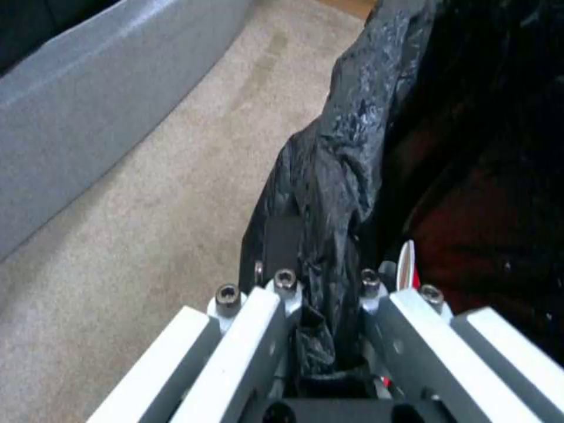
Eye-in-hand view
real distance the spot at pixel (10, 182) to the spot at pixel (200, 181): 26.8 cm.
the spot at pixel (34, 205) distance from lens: 42.9 cm.
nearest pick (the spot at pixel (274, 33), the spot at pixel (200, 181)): The spot at pixel (200, 181).
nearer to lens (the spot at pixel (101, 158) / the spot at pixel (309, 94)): The spot at pixel (101, 158).
